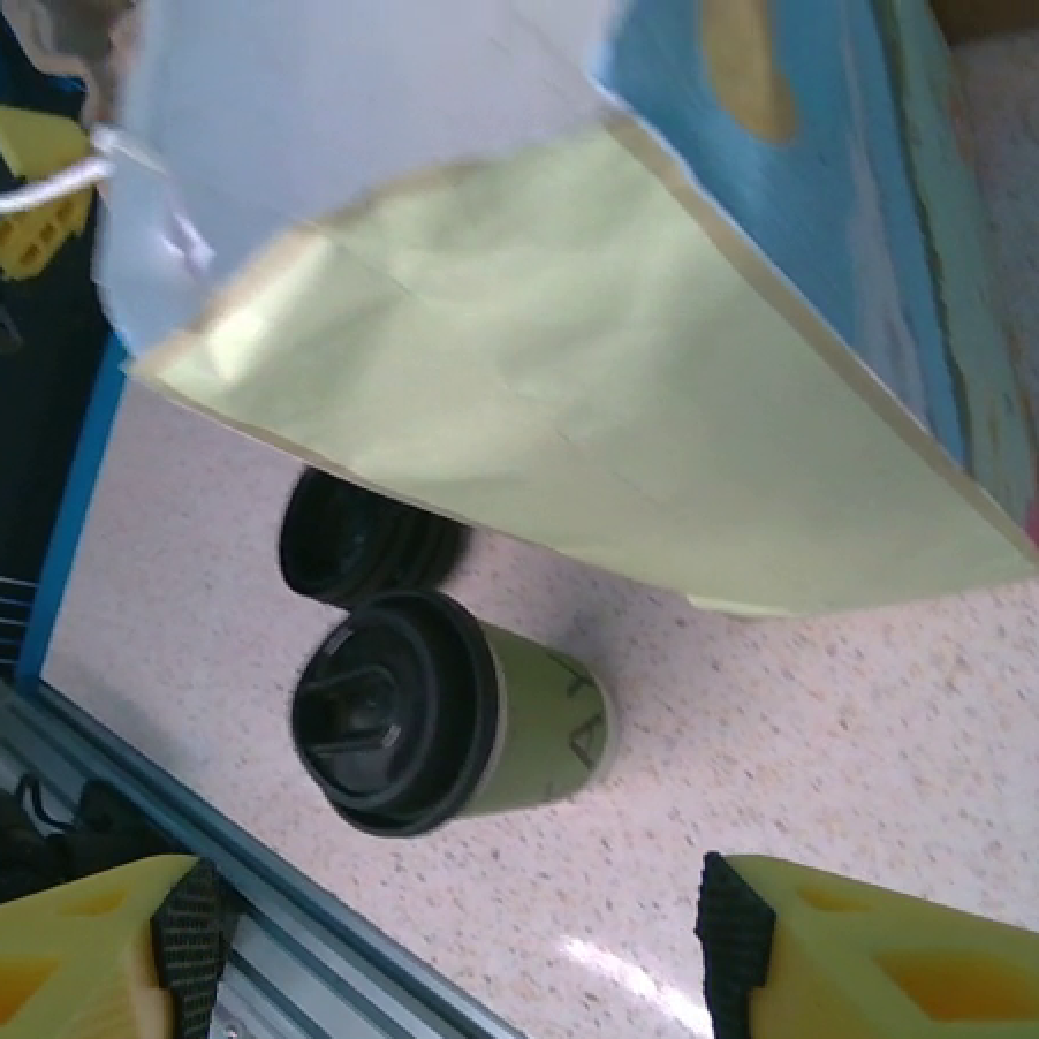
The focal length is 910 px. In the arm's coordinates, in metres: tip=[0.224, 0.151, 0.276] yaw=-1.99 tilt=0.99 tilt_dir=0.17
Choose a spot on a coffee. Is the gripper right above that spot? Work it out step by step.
Coffee: pixel (441, 710)
Where the gripper would land: (1003, 858)
Offset right in the image ≈ -0.131 m
Offset up in the image ≈ 0.049 m
Image right, in the arm's axes = (cos(yaw), sin(yaw)) = (cos(-1.99), sin(-1.99)) = (-0.407, -0.913)
Image up, in the arm's axes = (-sin(yaw), cos(yaw)) = (0.913, -0.407)
Move = offset right × image right + offset up × image up = -0.131 × (-0.407, -0.913) + 0.049 × (0.913, -0.407) = (0.098, 0.100) m
Goal = tip + move = (0.224, 0.151) + (0.098, 0.100) = (0.322, 0.251) m
Distance to move = √(0.098² + 0.100²) = 0.140 m
Lined up (within 0.02 m)? 0.140 ≥ 0.02, so no
